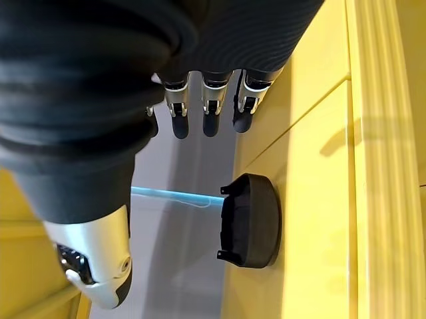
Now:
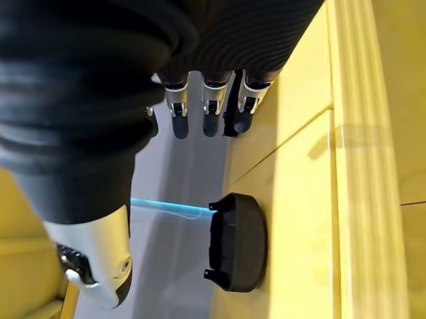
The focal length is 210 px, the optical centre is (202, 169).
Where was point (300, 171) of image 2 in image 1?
[316, 146]
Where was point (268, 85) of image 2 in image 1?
on the gripper
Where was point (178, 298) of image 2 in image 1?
[189, 284]
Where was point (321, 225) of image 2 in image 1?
[338, 196]
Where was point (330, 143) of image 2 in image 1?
[348, 114]
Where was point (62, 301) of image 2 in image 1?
hidden
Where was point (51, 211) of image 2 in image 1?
on the gripper
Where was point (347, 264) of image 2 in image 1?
[366, 230]
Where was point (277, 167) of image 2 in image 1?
[290, 146]
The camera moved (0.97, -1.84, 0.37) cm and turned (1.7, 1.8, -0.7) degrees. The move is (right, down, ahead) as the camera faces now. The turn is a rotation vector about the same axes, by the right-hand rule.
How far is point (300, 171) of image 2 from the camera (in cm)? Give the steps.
In image 1: (316, 146)
Lens distortion: small
Corrected for the turn = (316, 146) rotated by (-1.7, -1.8, 0.7) degrees = (308, 154)
Disparity in y = 154 - 171 = -17 px
Pixels from centre = 154 - 169 = -15 px
Depth = (focal length * move down - pixels from centre * move ahead) / disparity = (210 * (-1.84) - (-15) * 0.37) / (-17) = (-386.4 - (-5.55)) / (-17) = -380.85 / (-17) = 22.4 cm
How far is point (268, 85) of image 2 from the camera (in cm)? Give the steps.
In image 1: it moves with the camera, so can't triangulate
Estimated depth ~ 13.2 cm
